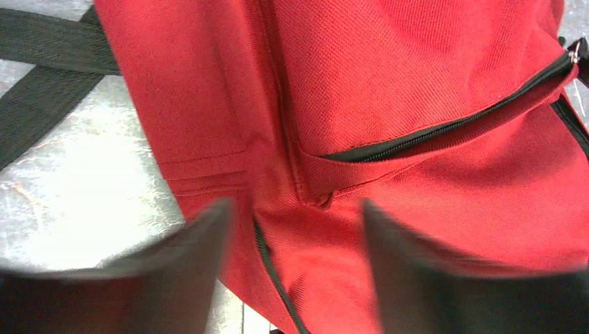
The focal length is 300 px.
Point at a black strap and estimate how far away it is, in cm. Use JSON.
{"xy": [46, 41], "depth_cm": 15.8}
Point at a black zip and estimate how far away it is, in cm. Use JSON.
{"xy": [262, 247], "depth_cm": 16.2}
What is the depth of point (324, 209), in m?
0.16
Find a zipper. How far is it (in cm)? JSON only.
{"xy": [561, 66], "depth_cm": 18.5}
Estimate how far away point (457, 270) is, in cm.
6.5
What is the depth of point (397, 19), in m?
0.13
